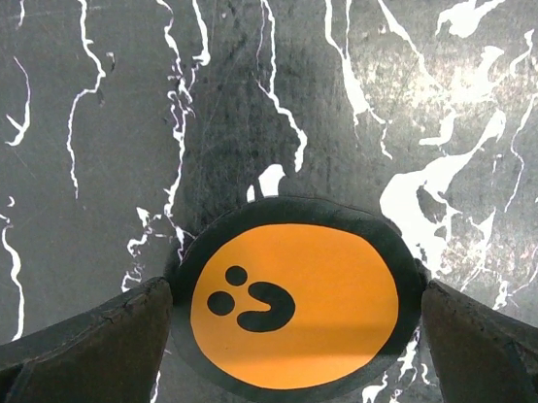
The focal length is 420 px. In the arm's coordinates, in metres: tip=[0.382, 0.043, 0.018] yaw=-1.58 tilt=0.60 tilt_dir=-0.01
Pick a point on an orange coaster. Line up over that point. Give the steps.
Orange coaster: at (296, 282)
Where the gripper would land: (295, 286)
Offset right in the image: about 0.000 m
Offset up in the image: about 0.003 m
Image right, in the arm's axes = (cos(yaw), sin(yaw)) = (cos(-1.58), sin(-1.58)) = (-0.009, -1.000)
Image up, in the arm's axes = (-sin(yaw), cos(yaw)) = (1.000, -0.009)
Move = offset right * image right + offset up * image up = 0.000 * (-0.009, -1.000) + 0.003 * (1.000, -0.009) = (0.003, 0.000) m
Target = tip + move = (0.382, 0.043) + (0.003, 0.000) = (0.385, 0.043) m
Length of the move = sqrt(0.003^2 + 0.000^2) = 0.003 m
Already lined up (within 0.02 m)? 0.003 < 0.02, so yes
